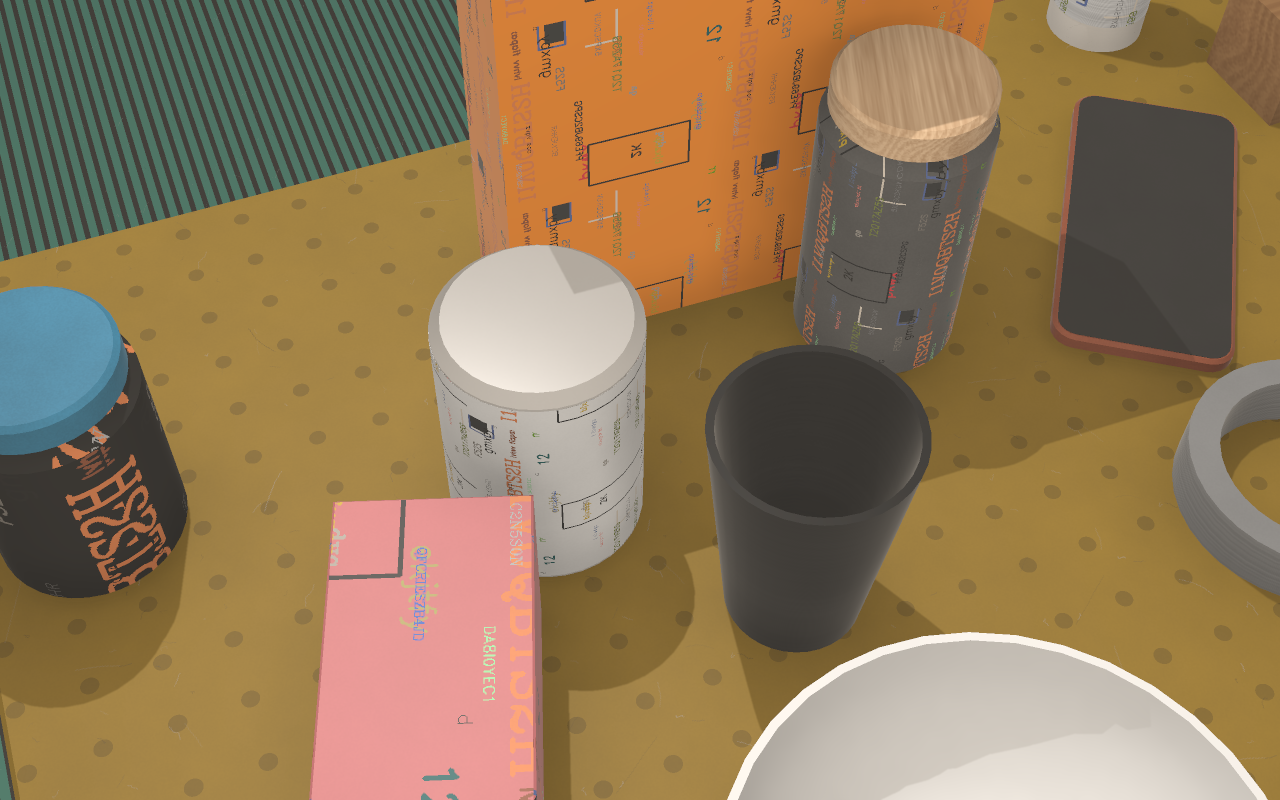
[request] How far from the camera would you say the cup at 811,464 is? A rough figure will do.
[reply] 60 centimeters
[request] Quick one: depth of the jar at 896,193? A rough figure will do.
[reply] 59 centimeters
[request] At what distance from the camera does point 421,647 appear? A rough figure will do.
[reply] 51 centimeters
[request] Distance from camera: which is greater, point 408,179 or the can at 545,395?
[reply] point 408,179
